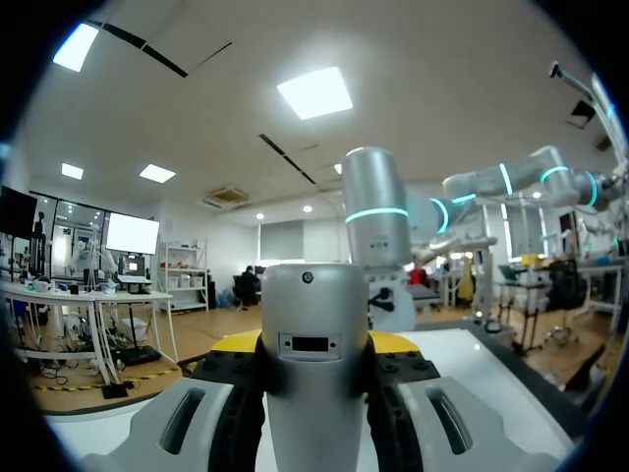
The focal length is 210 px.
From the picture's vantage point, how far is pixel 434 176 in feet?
11.038

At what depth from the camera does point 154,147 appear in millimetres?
2050

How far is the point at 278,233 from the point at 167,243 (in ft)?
9.668

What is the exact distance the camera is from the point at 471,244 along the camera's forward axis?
5.276ft

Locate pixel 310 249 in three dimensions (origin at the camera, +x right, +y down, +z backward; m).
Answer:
(-0.233, 0.162, -5.283)

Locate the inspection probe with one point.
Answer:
[312,315]

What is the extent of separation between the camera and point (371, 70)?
1.355 m

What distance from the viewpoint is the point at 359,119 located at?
2.094 m

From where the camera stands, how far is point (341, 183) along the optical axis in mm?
3880

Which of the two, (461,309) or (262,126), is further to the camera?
(461,309)

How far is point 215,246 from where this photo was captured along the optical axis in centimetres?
496.8

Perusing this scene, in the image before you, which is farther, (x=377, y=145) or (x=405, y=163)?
(x=405, y=163)

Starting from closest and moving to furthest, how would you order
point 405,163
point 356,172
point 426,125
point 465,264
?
1. point 356,172
2. point 426,125
3. point 405,163
4. point 465,264

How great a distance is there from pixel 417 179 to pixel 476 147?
4.669ft

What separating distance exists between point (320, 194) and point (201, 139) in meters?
2.622

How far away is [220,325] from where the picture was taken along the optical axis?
311.2cm

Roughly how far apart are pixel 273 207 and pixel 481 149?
4.429m

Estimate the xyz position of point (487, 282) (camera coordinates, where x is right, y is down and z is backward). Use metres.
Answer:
(1.816, 0.429, -1.673)
